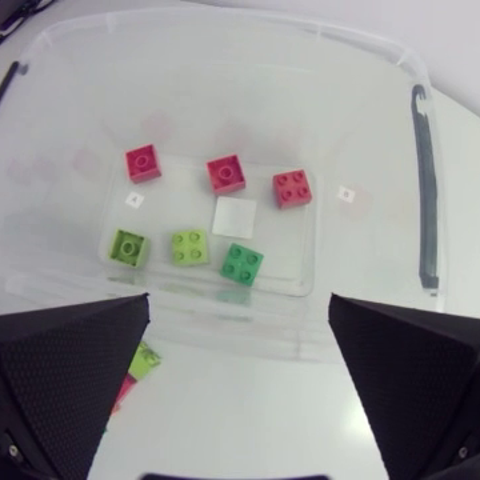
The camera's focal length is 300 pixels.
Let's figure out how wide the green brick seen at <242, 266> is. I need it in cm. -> 3.1
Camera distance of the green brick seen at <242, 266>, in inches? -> 10.9
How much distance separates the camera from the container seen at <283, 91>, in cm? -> 22.6
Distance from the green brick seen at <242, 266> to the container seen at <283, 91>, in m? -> 0.157
